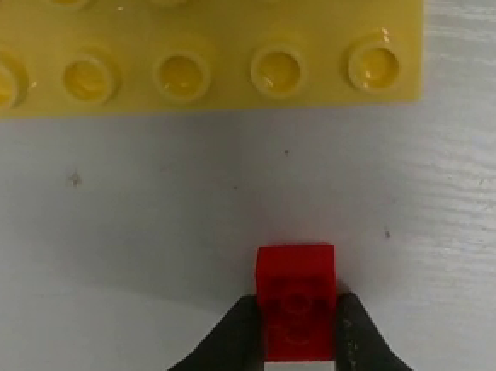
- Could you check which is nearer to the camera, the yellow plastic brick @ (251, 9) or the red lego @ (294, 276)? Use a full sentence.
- Of the yellow plastic brick @ (251, 9) and the red lego @ (294, 276), nearest the camera position is the yellow plastic brick.
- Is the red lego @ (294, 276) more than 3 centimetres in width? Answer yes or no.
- no
